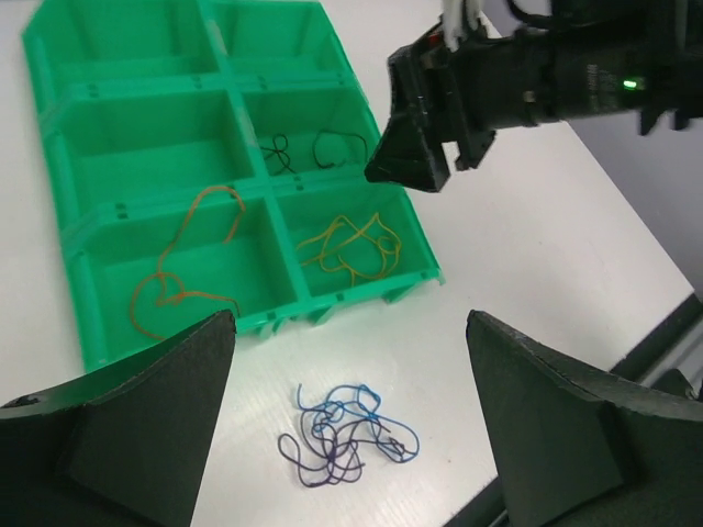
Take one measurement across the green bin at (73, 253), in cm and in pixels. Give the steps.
Actual span ~ 33.9 cm
Opposite edges: (52, 189), (374, 117)
Span in pixels = sqrt((374 - 52)**2 + (189 - 117)**2) = 330 px
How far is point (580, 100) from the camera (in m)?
0.252
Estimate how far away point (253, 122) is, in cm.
46.7
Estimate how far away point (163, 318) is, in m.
0.391
